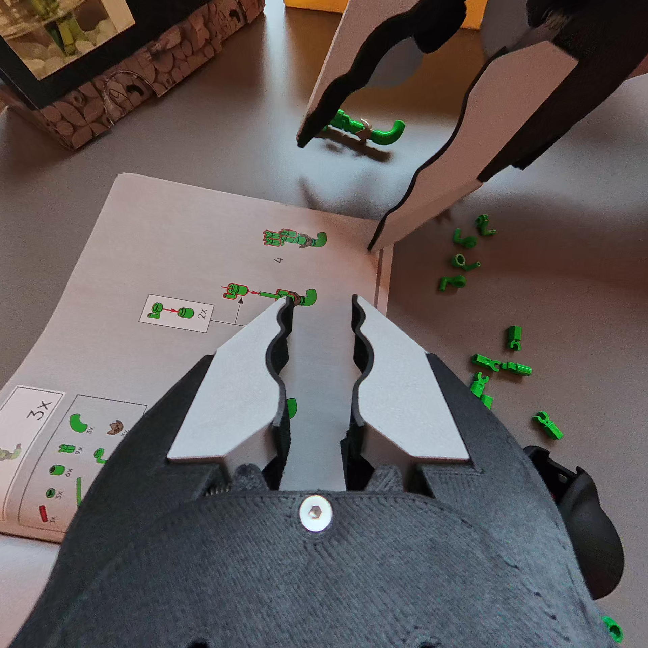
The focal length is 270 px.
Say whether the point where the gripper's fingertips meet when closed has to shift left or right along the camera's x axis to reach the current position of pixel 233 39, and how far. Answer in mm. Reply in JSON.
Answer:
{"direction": "left", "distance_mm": 70}

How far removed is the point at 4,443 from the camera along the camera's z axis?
4.63 inches

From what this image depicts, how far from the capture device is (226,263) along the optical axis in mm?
160

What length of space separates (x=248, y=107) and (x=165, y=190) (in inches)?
3.42

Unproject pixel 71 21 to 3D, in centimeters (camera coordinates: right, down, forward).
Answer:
(-12.7, -15.2, 13.7)

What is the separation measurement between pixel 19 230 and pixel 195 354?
0.126 metres

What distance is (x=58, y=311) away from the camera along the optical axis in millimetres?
144

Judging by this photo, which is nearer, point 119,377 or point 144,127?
point 119,377

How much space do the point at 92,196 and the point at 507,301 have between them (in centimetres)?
26.1

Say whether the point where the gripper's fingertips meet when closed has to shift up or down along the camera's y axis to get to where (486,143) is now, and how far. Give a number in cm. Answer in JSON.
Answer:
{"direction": "up", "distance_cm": 5.8}

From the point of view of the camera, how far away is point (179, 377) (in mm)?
139

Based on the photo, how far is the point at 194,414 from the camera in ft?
0.240

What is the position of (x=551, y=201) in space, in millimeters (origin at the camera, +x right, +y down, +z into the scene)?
(160, -86, 191)

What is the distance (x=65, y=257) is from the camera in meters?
0.152

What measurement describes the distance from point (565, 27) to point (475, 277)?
0.352 ft

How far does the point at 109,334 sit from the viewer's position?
14.3cm

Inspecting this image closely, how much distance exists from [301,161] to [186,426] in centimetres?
17.9

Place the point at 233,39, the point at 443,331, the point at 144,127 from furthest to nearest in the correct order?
1. the point at 233,39
2. the point at 144,127
3. the point at 443,331

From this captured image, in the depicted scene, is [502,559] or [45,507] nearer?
[502,559]

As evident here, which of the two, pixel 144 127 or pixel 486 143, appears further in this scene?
pixel 144 127

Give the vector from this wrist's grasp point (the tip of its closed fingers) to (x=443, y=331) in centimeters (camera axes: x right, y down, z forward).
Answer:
(7.0, 1.9, 0.6)

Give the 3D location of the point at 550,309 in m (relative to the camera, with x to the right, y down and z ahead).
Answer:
(0.140, -0.009, 0.168)

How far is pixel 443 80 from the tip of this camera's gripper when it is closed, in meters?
0.213

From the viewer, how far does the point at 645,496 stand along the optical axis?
0.141 metres

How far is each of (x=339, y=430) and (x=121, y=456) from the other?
96 mm

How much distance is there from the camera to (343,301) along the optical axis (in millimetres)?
159

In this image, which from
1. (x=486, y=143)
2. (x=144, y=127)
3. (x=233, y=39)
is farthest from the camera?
(x=233, y=39)
